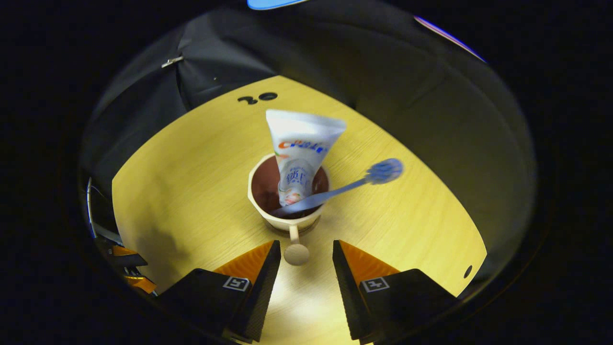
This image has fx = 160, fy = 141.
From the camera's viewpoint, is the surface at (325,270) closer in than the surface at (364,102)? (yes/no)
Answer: yes
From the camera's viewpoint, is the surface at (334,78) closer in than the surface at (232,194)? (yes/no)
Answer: no
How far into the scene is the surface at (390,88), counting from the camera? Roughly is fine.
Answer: around 0.21 m
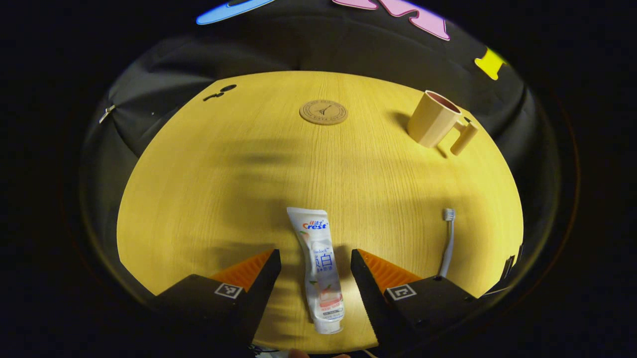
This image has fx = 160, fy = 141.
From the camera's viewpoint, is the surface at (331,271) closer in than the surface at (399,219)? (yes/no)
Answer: yes
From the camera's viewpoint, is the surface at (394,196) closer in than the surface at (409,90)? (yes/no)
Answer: yes
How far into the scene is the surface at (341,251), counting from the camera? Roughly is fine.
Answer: around 0.15 m
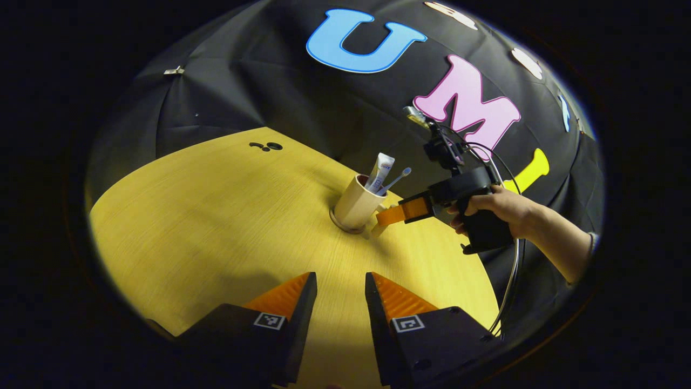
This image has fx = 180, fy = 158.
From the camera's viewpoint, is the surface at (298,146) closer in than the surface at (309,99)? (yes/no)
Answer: no
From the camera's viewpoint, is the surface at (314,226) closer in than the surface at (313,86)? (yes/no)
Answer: yes
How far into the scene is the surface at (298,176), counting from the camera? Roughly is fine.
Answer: around 0.43 m
